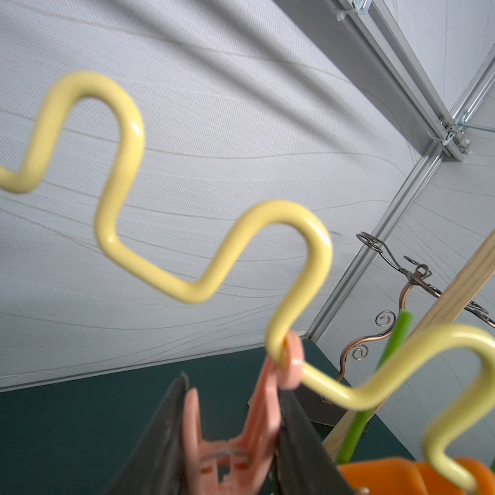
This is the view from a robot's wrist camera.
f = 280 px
What depth does the camera see the pink clothespin at?

74 millimetres.

How big is the sideways gap from the hand to the pink clothespin, and which way?

4 millimetres right.

